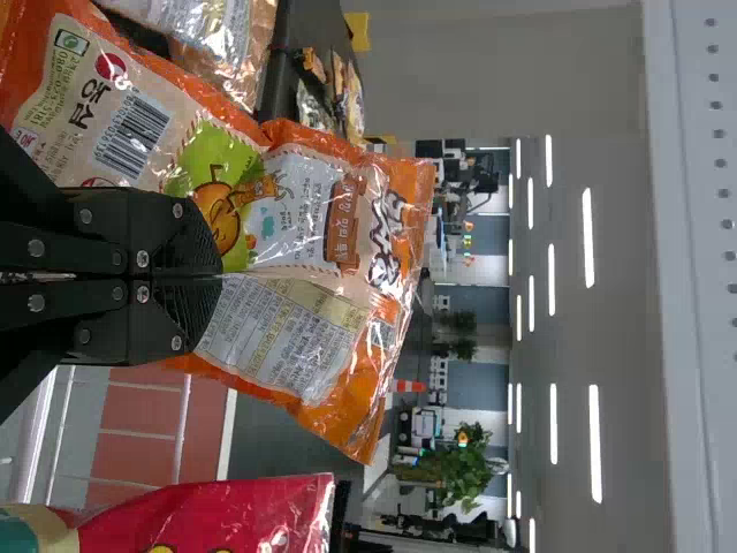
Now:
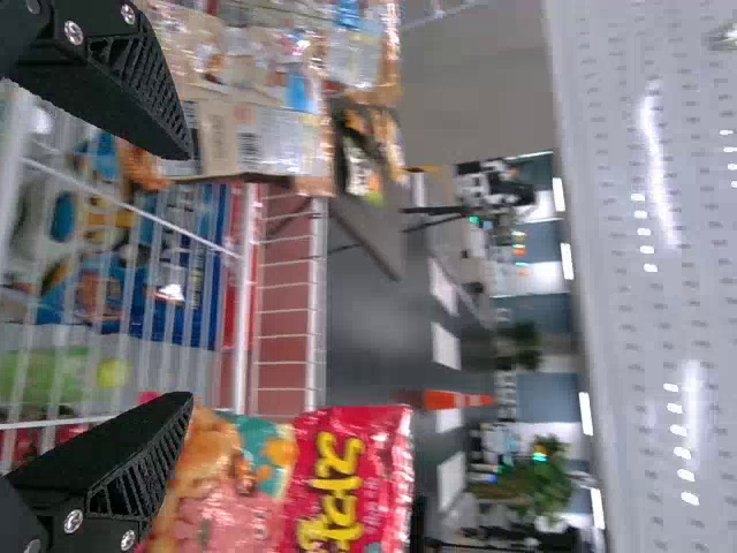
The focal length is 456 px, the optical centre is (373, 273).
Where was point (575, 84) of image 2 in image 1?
out of view
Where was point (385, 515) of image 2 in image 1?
out of view
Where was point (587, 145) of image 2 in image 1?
[688, 69]
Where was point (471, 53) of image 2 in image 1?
[452, 15]
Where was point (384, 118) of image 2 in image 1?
[347, 68]
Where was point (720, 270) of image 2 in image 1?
out of view
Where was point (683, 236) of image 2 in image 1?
out of view
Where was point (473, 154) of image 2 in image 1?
[439, 130]
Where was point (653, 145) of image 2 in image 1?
out of view
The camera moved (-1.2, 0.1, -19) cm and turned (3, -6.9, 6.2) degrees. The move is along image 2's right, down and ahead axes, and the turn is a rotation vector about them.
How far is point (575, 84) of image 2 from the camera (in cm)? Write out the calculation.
In image 1: out of view, so can't triangulate
Depth ~ 43.6 cm
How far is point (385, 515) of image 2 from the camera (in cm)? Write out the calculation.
In image 1: out of view, so can't triangulate
Depth ~ 38.9 cm
